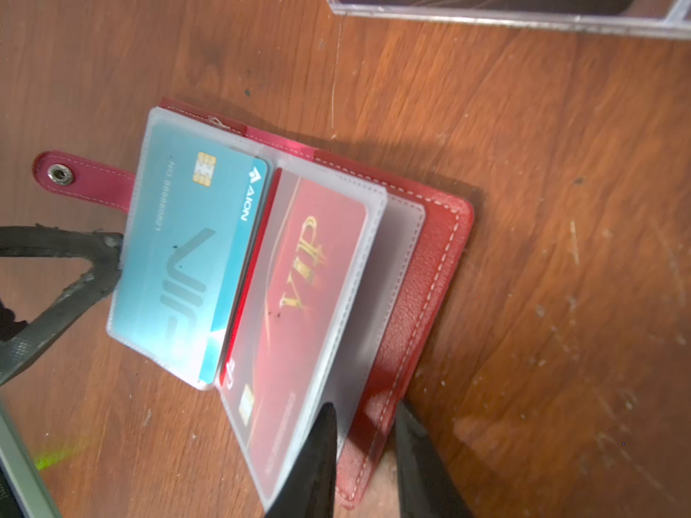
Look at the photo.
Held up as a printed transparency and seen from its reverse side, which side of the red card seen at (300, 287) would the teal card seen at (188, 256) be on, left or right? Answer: Right
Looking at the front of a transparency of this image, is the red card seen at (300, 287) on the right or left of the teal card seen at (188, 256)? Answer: Right
